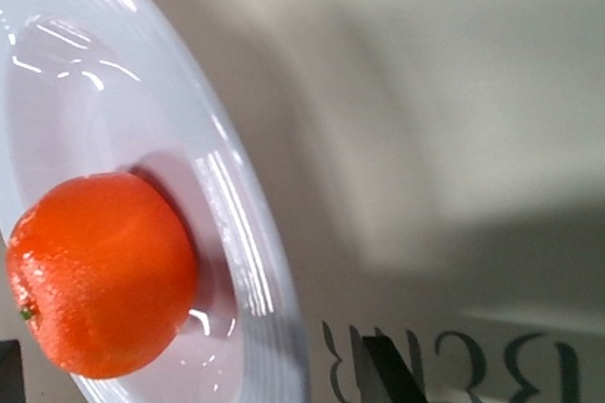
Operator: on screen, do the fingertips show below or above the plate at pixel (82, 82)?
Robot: The fingertips appear below the plate at pixel (82, 82) in the photo.
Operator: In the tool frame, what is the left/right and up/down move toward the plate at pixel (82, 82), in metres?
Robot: It's 0.048 metres left and 0.074 metres up in the gripper's frame.
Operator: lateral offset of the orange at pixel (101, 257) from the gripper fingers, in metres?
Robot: Looks like 0.032 metres left.
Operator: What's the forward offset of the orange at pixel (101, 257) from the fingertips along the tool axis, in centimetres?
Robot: 2.7 centimetres.
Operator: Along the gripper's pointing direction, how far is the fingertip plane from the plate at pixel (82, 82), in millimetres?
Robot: 73 millimetres from the fingertips.
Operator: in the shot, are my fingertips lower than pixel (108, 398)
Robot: No.
